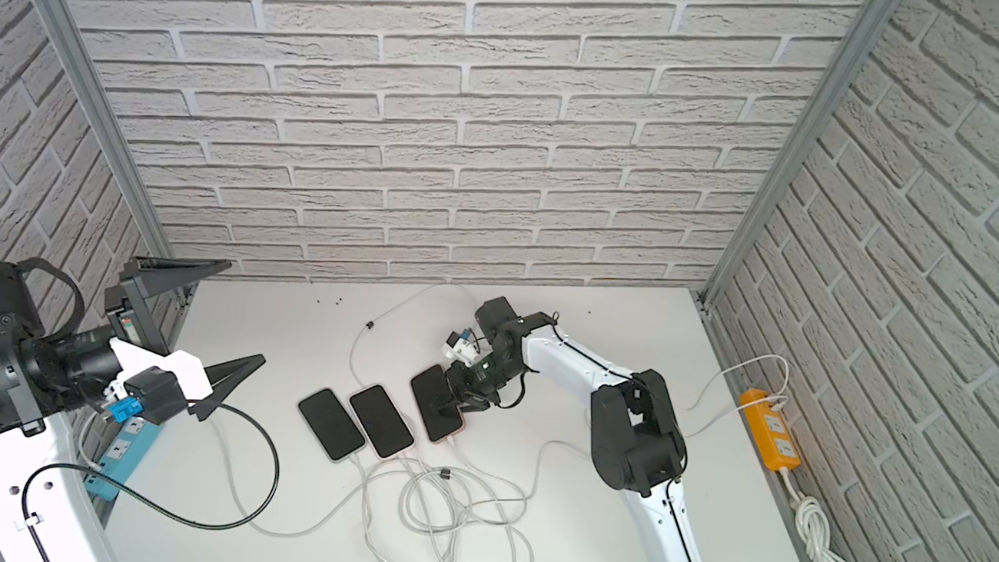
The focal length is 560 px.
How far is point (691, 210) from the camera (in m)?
1.104
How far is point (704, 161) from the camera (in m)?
1.018
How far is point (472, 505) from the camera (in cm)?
91.0
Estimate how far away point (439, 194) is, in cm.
107.0
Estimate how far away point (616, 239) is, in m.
1.157
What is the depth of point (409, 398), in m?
1.048
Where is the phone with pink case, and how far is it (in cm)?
(376, 414), 101.8 cm
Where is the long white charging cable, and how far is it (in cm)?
(471, 529), 88.8 cm
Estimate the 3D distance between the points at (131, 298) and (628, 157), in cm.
89.6
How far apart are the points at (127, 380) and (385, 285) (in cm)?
88.2
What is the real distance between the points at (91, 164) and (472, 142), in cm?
65.0
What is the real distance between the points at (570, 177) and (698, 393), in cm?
47.9
